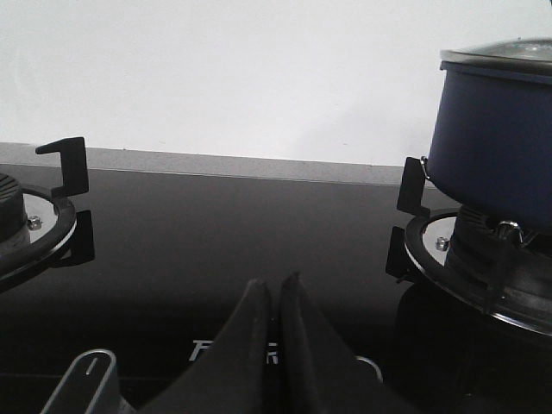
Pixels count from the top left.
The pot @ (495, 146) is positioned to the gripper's right.
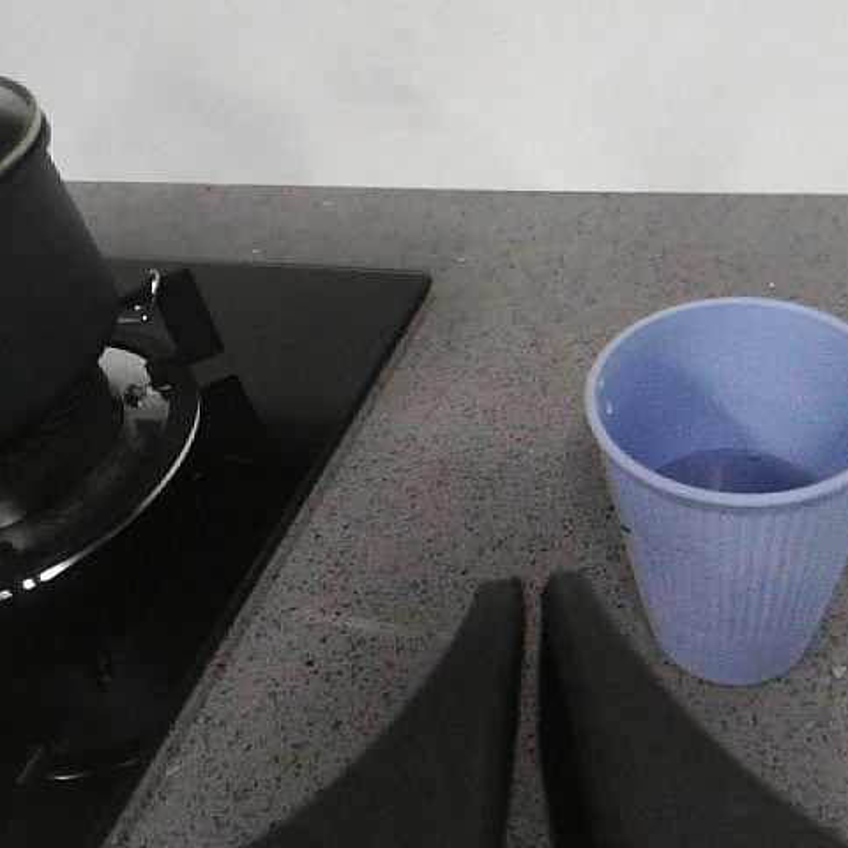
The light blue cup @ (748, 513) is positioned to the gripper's right.
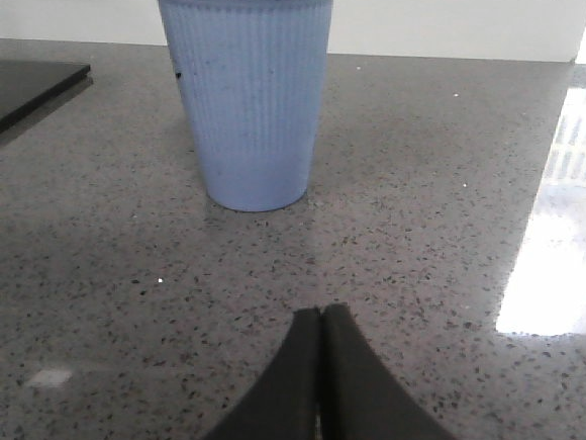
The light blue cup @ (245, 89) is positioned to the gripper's left.
